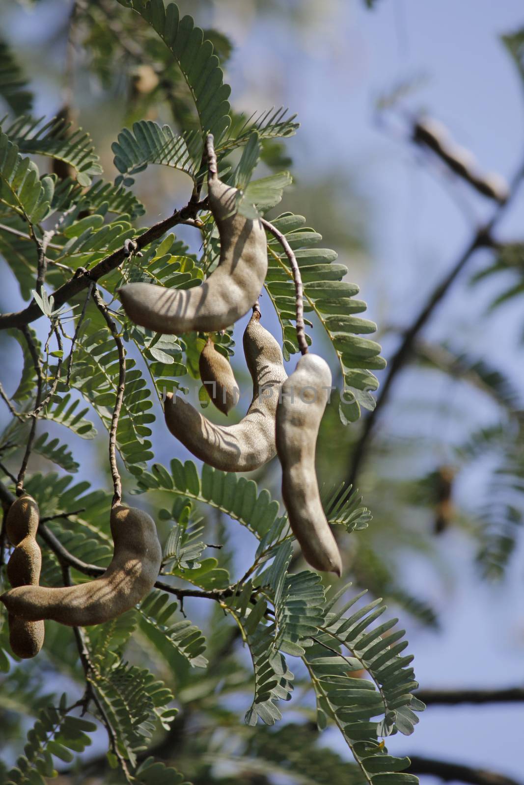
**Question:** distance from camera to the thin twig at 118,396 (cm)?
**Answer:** 66.7

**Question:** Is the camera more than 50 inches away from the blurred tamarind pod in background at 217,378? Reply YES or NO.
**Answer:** NO

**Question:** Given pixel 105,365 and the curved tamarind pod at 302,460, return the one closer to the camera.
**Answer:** curved tamarind pod at 302,460

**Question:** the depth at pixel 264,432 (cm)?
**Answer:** 66.7

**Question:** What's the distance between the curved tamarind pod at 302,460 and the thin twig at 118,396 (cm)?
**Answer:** 13.2

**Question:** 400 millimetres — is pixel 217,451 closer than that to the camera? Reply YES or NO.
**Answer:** NO

